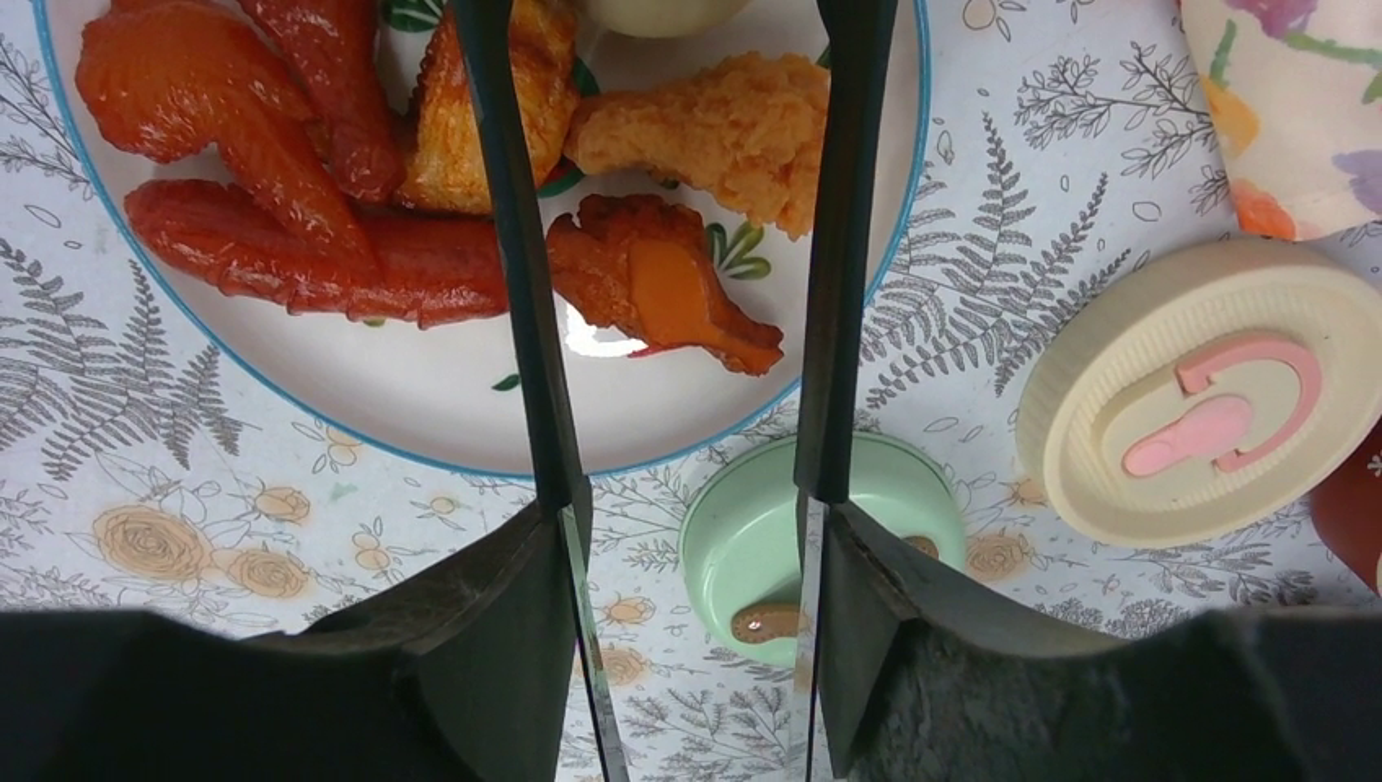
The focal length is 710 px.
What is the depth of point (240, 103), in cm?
15.4
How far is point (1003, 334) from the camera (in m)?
0.23
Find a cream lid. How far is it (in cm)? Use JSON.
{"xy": [1201, 395], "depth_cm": 22.9}
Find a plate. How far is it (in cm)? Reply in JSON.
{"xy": [400, 383], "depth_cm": 22.0}
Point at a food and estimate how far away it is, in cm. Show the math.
Location: (636, 277)
Endpoints: (645, 343), (696, 214)
Size in pixels = sqrt((696 - 645)^2 + (343 - 214)^2) = 139 px
Physical size: about 3.6 cm
Depth = focal length * physical size / size in pixels = 710 * 3.6 / 139 = 18.4 cm
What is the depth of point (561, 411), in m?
0.12
